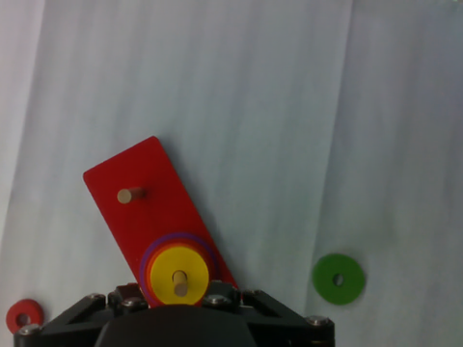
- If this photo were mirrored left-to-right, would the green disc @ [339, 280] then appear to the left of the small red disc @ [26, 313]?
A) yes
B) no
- A
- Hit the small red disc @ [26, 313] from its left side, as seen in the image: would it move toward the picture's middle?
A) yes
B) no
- A
